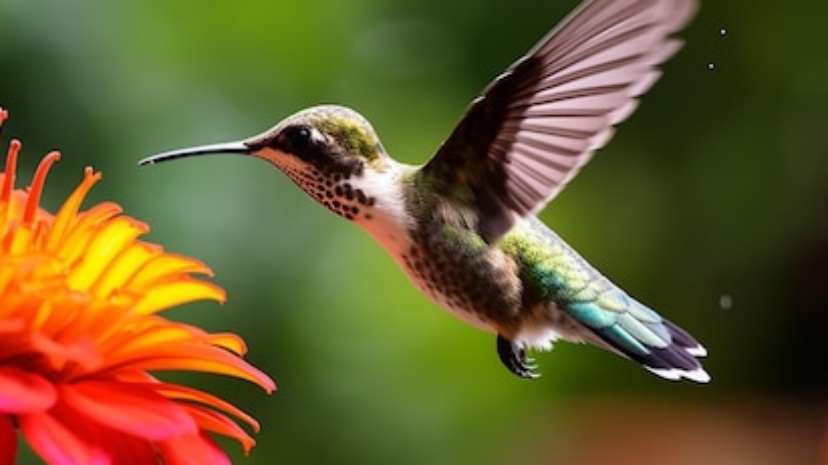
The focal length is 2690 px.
**Question:** Now determine: the spot at (81,433) or the spot at (458,170), which is farther from the camera?
**Answer:** spot at (458,170)

**Question:** Measure the spot at (305,164) to the hummingbird at (508,184), straight line. In centimeters, please. Number only.
**Answer:** 4.3

**Question:** Tell me how far into the scene the hummingbird at (508,184) sits, measured from the camera. In centimeters, please. Number only.
**Answer:** 40.9

**Question:** Kindly provide the distance between the spot at (601,327) and the spot at (458,170). In centimeters, please. Number only.
**Answer:** 3.2

**Question:** please estimate depth for the spot at (305,164)
In centimeters, please. Number only.
**Answer:** 37.9

**Question:** What is the distance between the camera and the spot at (601,327)? In centimeters, please. Number only.
**Answer:** 40.6

